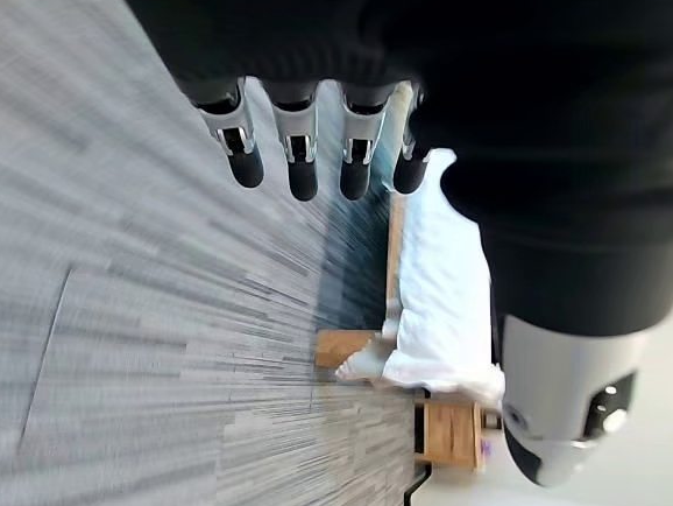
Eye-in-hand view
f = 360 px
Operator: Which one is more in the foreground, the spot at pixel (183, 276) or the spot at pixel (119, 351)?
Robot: the spot at pixel (119, 351)
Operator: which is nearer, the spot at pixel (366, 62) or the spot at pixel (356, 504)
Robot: the spot at pixel (366, 62)
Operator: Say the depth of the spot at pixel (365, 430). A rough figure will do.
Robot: ~1567 millimeters
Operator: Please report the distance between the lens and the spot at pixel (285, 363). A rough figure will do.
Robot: ~1103 millimeters
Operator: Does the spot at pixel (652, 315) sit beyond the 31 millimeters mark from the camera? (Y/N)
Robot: Y
